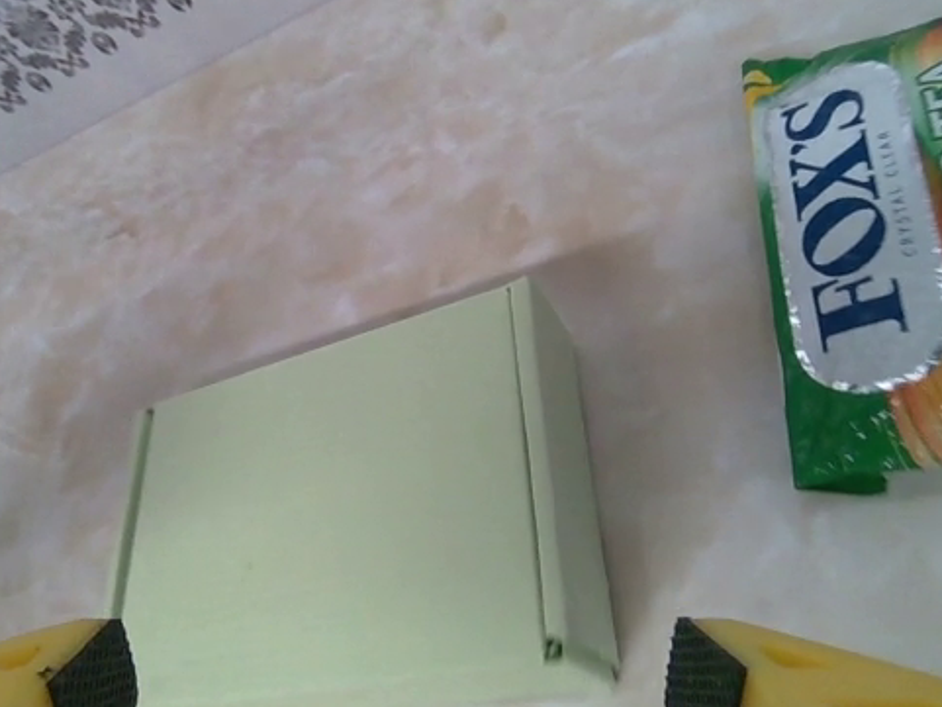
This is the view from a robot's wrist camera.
Query: If someone wants to set a spoon beside the candy packet at (888,138) on the same side as the gripper, which side, right or left, in the camera's view should they use?
Result: Left
Query: If the image were cropped to keep only x >= width / 2, would the candy packet at (888,138) be cut out?
Result: No
